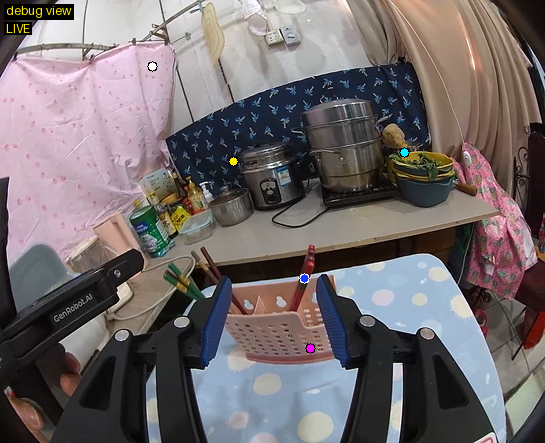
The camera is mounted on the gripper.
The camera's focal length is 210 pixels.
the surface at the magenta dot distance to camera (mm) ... 296
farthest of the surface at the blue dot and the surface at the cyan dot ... surface at the cyan dot
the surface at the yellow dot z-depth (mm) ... 1117
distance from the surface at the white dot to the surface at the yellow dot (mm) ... 799
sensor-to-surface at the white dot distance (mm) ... 791
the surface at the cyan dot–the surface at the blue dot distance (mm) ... 767
